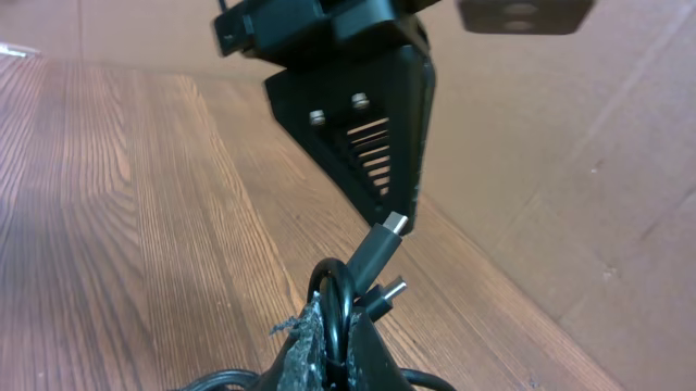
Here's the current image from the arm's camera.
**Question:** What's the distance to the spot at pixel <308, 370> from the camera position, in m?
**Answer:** roughly 0.060 m

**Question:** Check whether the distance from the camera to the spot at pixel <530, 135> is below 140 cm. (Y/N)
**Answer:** Y

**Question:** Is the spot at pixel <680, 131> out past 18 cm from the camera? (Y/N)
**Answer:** Y

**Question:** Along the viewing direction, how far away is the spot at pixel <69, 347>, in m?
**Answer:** roughly 0.311 m

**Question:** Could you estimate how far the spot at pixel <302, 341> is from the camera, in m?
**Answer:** roughly 0.072 m

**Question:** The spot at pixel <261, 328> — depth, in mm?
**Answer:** roughly 383 mm

